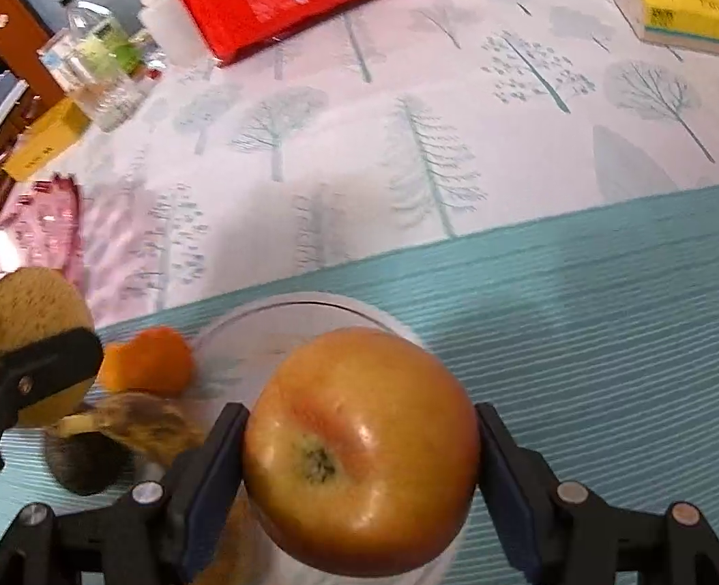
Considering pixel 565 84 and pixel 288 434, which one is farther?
pixel 565 84

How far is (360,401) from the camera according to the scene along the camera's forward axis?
0.285 ft

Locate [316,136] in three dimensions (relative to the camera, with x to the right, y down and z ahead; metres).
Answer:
(-0.035, -0.125, 0.317)

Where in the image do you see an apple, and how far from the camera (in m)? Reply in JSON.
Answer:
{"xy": [363, 450], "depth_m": 0.083}

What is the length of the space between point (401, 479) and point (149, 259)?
0.301 m

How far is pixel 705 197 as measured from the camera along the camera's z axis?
0.651 ft

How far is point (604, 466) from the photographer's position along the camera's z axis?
0.522 ft

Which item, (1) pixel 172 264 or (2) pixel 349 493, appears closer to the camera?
(2) pixel 349 493

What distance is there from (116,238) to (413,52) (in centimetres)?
32.5

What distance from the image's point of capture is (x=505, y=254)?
0.224m

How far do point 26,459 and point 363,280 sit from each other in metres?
0.335

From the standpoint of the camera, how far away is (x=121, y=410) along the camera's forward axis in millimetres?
196

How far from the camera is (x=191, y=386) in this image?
243 mm

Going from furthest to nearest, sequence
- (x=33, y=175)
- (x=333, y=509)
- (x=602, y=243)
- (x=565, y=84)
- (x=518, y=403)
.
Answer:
(x=33, y=175), (x=565, y=84), (x=602, y=243), (x=518, y=403), (x=333, y=509)

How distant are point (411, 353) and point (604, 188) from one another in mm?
207

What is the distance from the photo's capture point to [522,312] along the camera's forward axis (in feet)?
0.677

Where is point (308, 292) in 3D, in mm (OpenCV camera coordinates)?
(-31, 0, 250)

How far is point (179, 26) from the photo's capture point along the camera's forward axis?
0.449 meters
